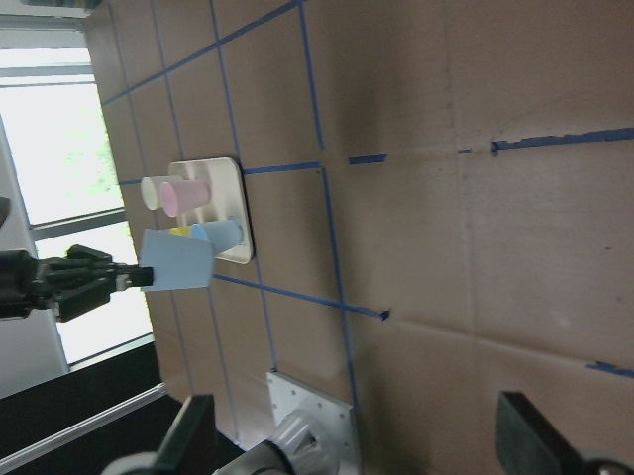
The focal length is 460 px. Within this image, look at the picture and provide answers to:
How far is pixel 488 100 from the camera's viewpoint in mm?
494

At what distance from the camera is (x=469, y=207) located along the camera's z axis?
54.5cm

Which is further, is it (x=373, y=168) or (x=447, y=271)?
(x=373, y=168)

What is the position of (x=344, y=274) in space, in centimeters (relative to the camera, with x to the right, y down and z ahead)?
(3.5, 6.5, 74.3)

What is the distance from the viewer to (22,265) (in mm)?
467

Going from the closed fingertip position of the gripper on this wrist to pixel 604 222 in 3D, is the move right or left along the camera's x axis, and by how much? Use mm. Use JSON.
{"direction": "right", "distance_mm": 261}

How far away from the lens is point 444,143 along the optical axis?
548mm

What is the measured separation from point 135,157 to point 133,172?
0.195 feet

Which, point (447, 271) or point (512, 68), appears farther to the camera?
point (447, 271)

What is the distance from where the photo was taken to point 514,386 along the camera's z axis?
0.56 meters

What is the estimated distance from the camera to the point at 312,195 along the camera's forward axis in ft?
2.46

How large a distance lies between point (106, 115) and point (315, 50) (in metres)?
0.94

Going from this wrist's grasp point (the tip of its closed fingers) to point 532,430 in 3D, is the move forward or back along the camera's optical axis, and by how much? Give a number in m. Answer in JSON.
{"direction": "back", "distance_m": 0.040}

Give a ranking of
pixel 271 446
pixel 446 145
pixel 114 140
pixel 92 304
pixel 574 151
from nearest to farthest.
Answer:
1. pixel 574 151
2. pixel 92 304
3. pixel 446 145
4. pixel 271 446
5. pixel 114 140

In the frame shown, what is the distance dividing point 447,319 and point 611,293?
207 mm

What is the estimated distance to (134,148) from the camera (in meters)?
1.26

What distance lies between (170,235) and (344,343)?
1.215 ft

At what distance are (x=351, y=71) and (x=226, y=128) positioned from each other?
0.35 metres

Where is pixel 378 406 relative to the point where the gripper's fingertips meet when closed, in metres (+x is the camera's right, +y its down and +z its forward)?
(0.082, 0.226, 0.602)

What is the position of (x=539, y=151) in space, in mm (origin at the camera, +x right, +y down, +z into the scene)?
(222, -85, 469)

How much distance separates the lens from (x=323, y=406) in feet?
2.83

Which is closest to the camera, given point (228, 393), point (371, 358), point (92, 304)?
point (92, 304)

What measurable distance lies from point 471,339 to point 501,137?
0.857 feet

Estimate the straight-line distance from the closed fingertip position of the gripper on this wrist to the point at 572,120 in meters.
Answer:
0.40

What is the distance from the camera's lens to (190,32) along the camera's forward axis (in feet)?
2.96

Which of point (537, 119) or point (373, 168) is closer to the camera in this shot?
point (537, 119)

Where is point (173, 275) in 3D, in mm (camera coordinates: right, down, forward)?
(-180, 50, 555)
